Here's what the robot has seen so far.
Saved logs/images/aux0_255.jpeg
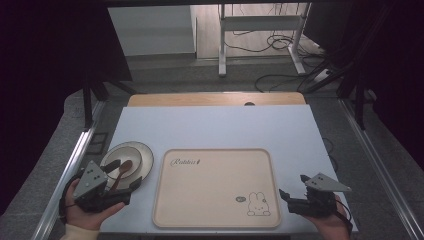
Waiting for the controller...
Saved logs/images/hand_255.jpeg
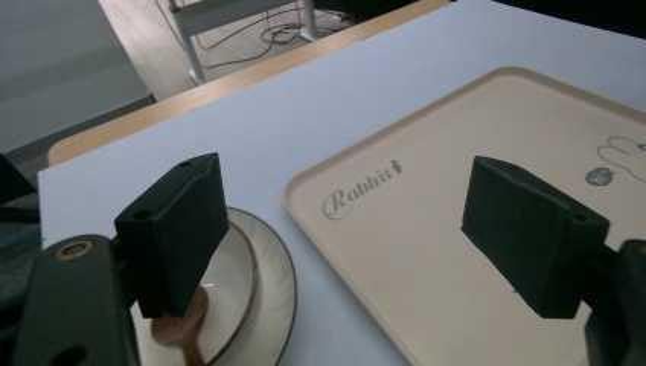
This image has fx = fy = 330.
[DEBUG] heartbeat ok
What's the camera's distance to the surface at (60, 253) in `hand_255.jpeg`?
Estimated at 6.7 centimetres.
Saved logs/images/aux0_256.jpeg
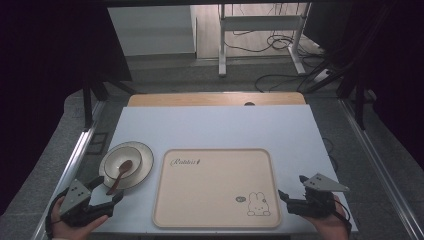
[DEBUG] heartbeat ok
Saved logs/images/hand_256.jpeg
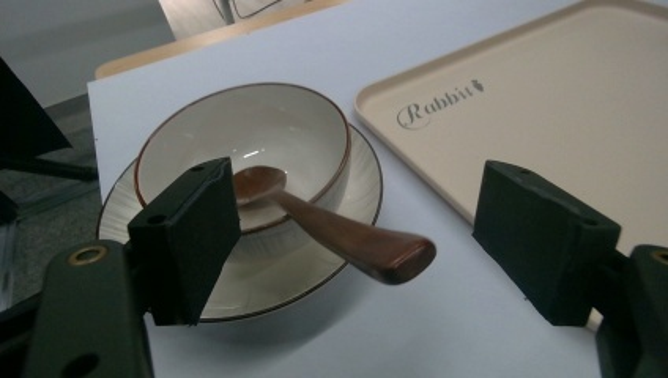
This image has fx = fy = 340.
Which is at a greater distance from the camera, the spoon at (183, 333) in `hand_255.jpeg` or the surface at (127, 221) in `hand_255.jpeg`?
The spoon at (183, 333) in `hand_255.jpeg` is the more distant one.
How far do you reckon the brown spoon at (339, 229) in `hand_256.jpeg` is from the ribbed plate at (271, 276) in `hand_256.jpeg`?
They're about 10.2 centimetres apart.
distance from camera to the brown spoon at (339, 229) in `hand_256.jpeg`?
Around 10.9 centimetres.
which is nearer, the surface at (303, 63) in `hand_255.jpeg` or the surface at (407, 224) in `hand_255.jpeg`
Pretty sure it's the surface at (407, 224) in `hand_255.jpeg`.
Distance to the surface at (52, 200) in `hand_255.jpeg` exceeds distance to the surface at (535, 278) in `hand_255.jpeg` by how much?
Estimated 28.4 centimetres.
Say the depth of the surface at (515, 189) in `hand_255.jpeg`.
Its depth is about 8.4 centimetres.
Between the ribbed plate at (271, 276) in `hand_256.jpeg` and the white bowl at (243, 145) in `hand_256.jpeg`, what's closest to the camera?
The ribbed plate is closest.
